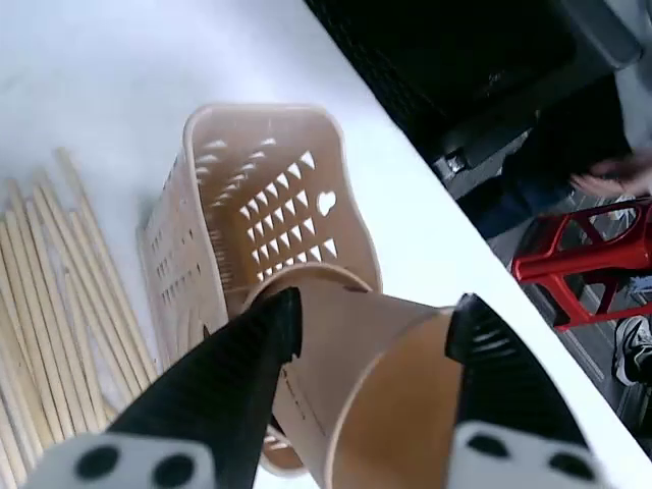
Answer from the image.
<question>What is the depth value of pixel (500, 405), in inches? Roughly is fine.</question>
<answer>Roughly 3 in.</answer>
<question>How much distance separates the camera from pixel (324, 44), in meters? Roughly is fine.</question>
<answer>Roughly 0.45 m.</answer>
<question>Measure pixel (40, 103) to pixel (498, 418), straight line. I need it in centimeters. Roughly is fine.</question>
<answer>Roughly 34 cm.</answer>
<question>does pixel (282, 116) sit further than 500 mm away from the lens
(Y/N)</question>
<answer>N.</answer>
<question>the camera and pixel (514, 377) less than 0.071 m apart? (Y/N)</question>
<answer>N.</answer>
